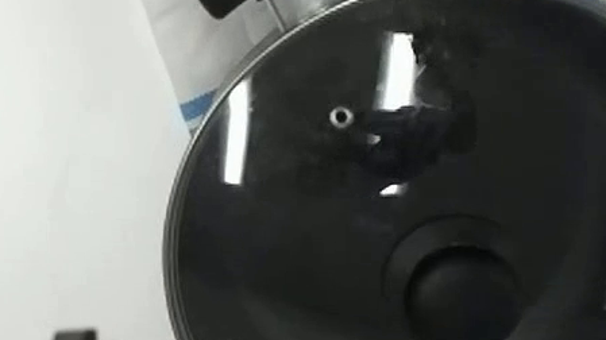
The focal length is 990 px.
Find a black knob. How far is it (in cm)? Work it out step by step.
Pixel: (462, 290)
Opposite edges: (404, 300), (522, 300)
Apparent size = 522 − 404 = 118 px
Actual size ≈ 4.4 cm
Depth = focal length × actual size ÷ apparent size = 990 × 4.4 ÷ 118 = 36.9 cm
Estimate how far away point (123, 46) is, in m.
0.542
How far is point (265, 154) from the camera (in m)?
0.440
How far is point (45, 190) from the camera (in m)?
0.574
